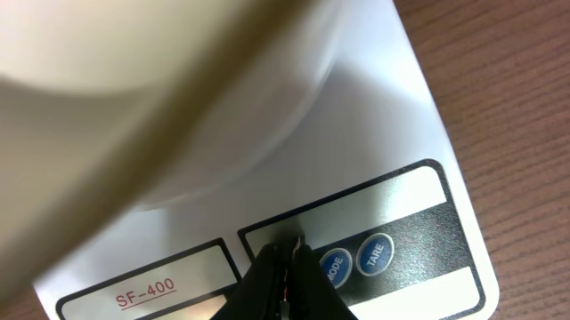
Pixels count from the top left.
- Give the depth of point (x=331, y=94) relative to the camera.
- 0.089 m, roughly.
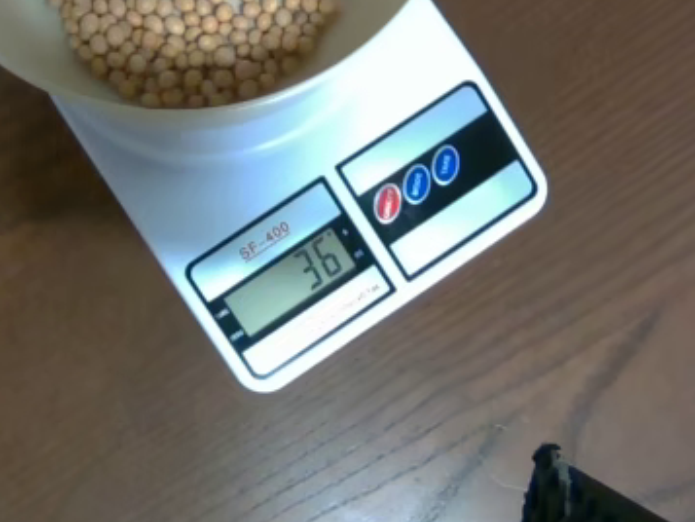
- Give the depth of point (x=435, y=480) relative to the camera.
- 0.273 m, roughly.
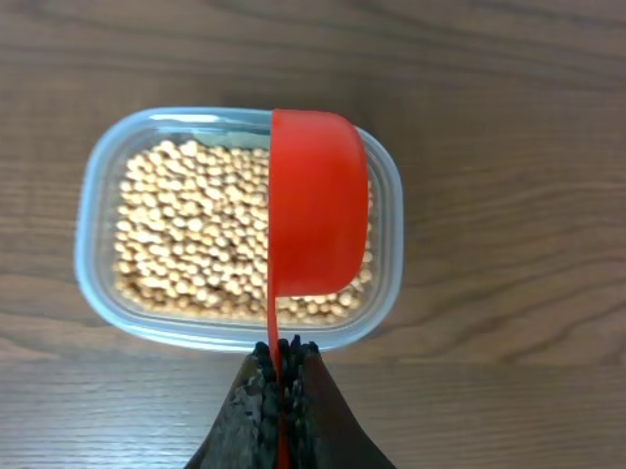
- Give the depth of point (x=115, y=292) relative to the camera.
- 0.201 m, roughly.
